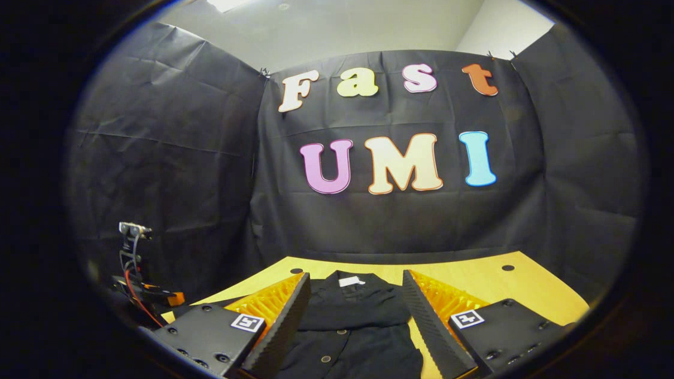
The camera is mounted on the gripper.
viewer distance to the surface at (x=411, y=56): 89.1 centimeters.
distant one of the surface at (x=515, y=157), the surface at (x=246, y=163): The surface at (x=246, y=163).
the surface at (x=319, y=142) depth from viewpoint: 103.8 centimeters.
